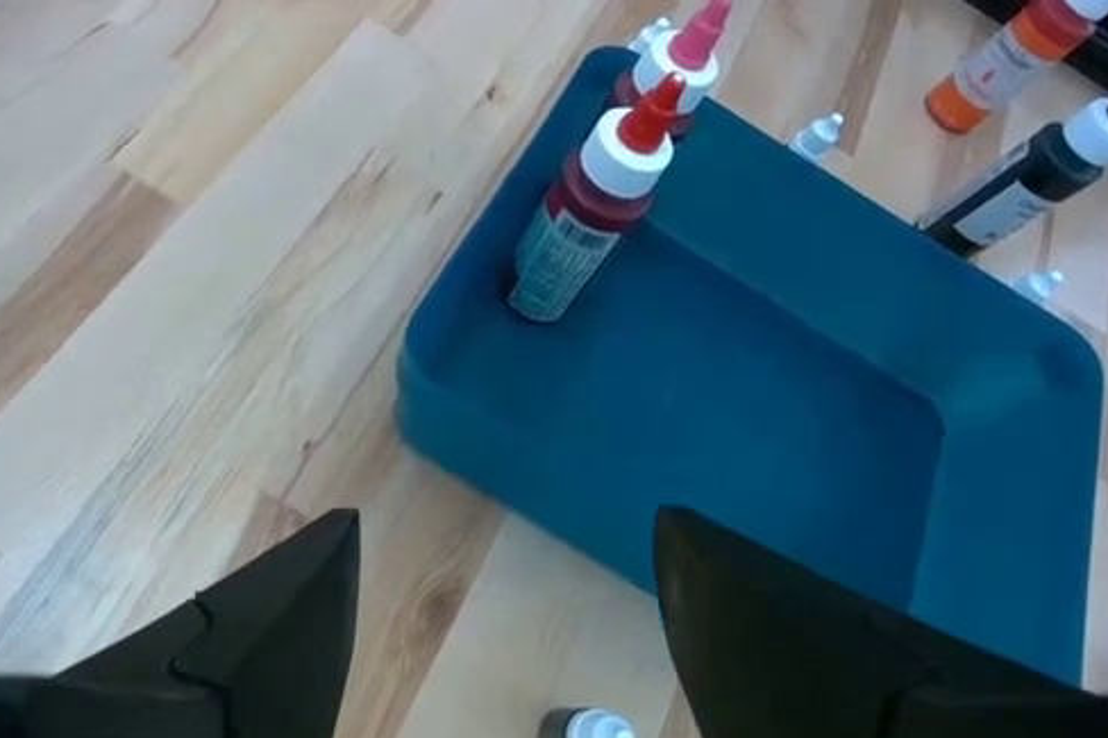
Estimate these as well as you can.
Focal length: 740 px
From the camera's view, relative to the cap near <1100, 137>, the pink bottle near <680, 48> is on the left.
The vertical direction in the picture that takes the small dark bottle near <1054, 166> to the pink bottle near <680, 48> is up.
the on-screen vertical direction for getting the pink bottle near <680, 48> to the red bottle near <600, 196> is down
